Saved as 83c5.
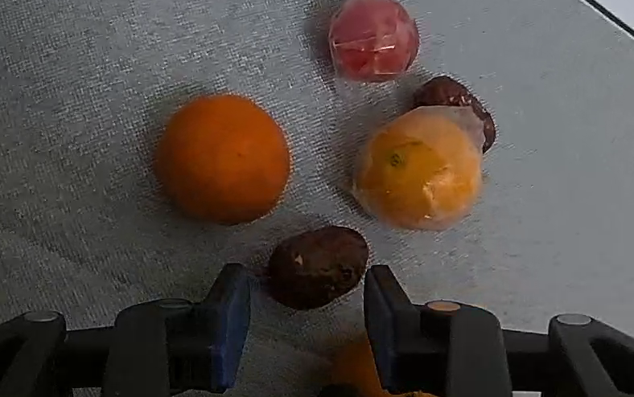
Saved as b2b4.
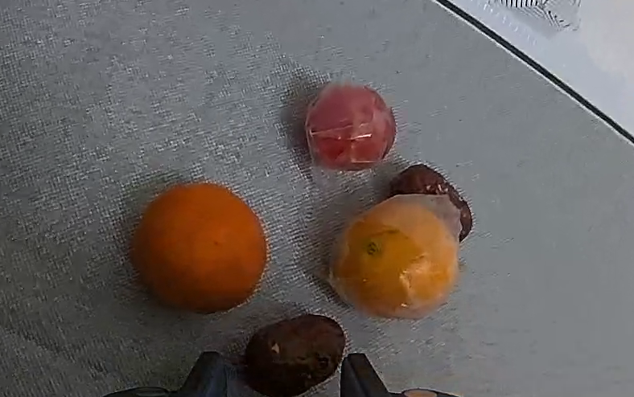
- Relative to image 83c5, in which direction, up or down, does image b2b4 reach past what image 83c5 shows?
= up
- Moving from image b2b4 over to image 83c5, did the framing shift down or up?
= down
